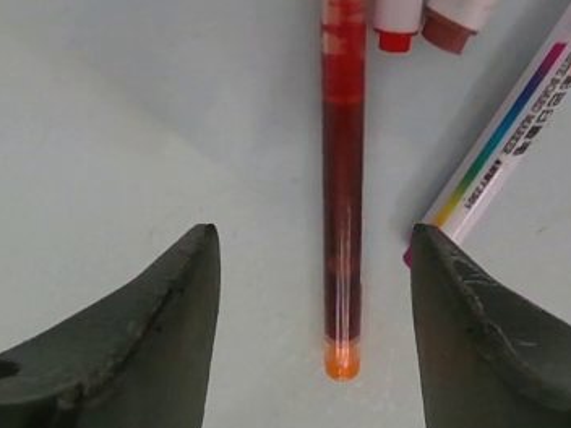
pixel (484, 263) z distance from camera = 178 millimetres
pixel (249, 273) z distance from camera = 181 millimetres
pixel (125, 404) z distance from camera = 79 millimetres
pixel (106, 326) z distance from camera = 94 millimetres
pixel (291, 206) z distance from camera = 171 millimetres
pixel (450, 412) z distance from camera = 104 millimetres
